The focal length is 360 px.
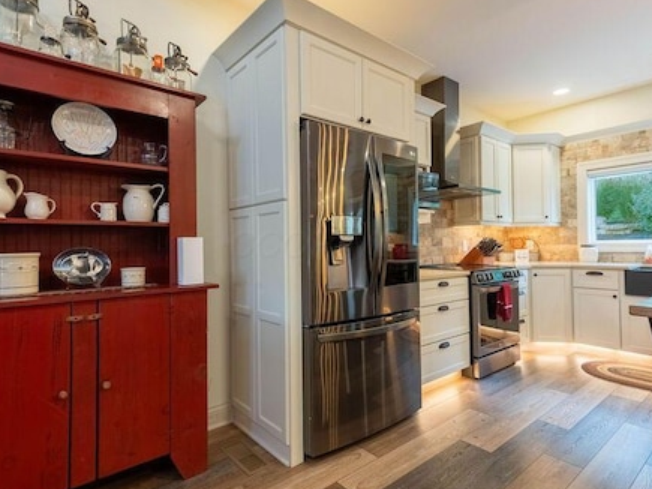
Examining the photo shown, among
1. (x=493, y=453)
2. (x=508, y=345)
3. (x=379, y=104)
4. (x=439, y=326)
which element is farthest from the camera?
(x=508, y=345)

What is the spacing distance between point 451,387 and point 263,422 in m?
1.65

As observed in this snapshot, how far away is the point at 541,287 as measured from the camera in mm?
4023

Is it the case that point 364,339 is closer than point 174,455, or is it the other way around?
point 174,455

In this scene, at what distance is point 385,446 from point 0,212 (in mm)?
2255

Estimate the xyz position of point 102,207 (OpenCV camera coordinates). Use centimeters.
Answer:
(-113, -19, 182)

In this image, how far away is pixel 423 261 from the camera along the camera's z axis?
3.76 m

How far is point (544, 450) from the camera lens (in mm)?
2017

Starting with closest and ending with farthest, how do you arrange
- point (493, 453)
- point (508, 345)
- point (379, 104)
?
point (493, 453)
point (379, 104)
point (508, 345)

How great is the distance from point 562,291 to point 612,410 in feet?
5.62

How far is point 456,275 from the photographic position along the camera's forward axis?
9.85 feet

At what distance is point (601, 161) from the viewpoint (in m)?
4.20

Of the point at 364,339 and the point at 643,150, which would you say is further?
the point at 643,150

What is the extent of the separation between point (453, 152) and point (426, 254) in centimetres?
109

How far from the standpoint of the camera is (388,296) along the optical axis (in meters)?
2.27

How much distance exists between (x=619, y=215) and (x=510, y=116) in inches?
71.2

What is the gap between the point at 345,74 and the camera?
7.08 ft

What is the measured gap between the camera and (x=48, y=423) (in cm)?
150

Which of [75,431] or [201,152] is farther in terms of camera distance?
[201,152]

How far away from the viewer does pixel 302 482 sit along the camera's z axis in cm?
178

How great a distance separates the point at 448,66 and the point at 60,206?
3.40 metres

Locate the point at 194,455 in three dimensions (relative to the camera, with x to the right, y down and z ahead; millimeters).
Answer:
(-670, 1067, 1832)

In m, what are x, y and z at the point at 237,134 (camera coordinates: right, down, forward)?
(-0.57, -0.72, 2.32)
